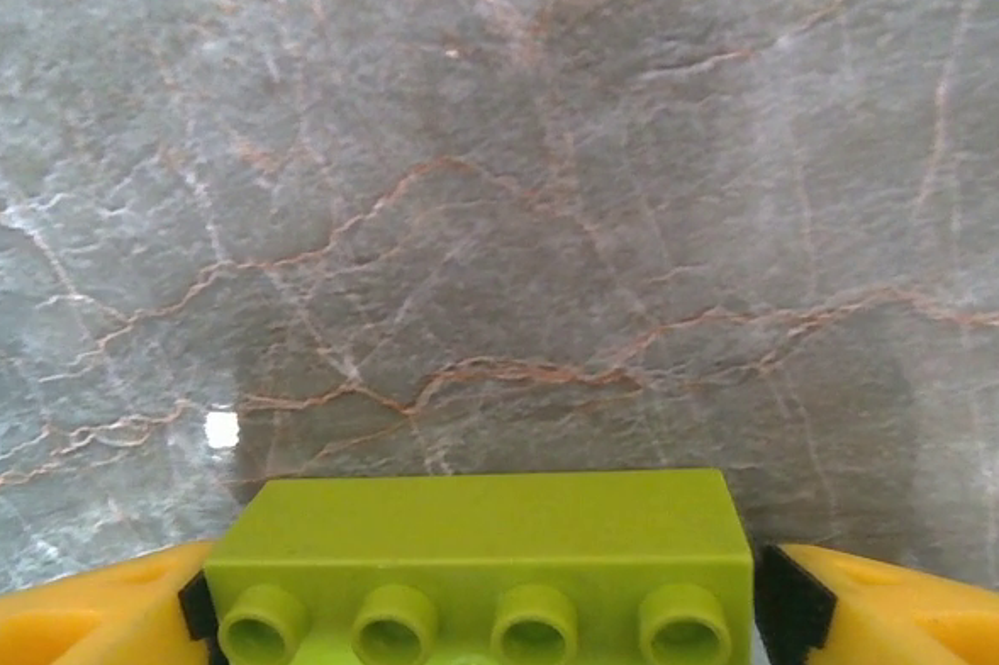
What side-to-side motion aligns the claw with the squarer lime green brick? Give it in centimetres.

0.2 centimeters to the left

